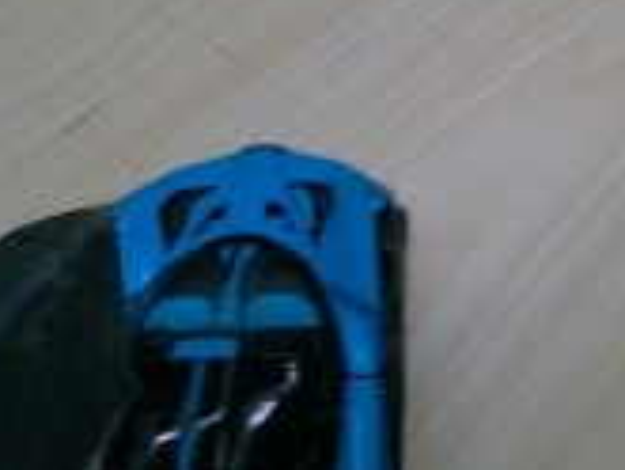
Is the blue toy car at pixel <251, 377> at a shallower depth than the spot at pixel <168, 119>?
yes
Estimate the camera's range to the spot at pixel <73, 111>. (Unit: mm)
Maybe 238mm.
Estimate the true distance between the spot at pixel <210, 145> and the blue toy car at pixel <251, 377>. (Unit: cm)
About 9.1cm apart.
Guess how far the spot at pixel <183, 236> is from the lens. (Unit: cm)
I'd estimate 17.8cm.
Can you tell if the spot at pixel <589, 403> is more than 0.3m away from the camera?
no
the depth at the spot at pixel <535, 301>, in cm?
Roughly 18.0cm from the viewpoint.
